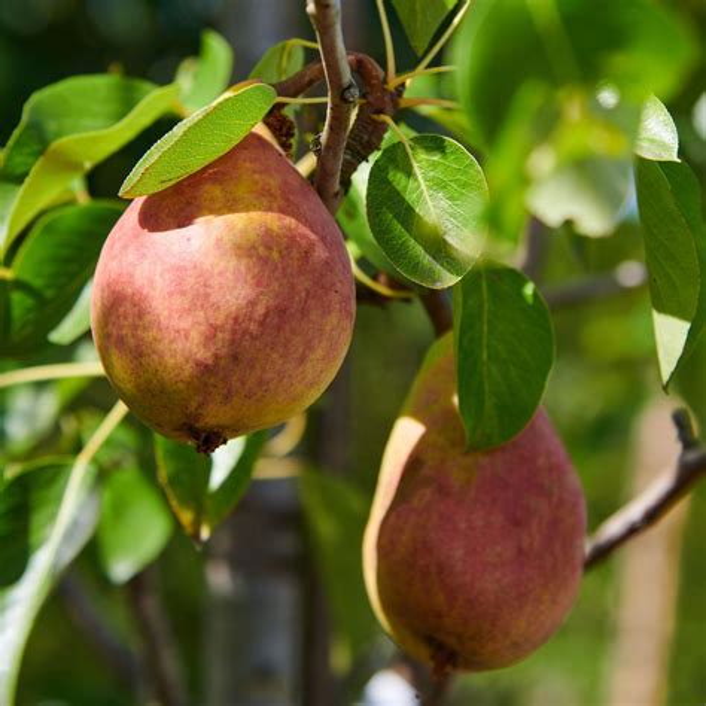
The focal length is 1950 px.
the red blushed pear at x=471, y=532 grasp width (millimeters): 64
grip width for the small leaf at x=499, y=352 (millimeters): 28
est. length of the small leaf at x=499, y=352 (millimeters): 51
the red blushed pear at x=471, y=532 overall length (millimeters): 97
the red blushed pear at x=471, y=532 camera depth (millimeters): 555
